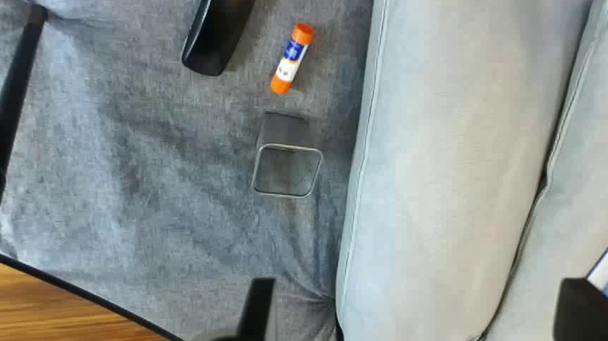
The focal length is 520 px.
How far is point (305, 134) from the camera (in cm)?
85.6
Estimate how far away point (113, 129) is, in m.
0.786
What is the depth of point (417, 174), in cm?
71.8
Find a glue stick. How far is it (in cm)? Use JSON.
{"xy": [302, 35], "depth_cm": 71.7}
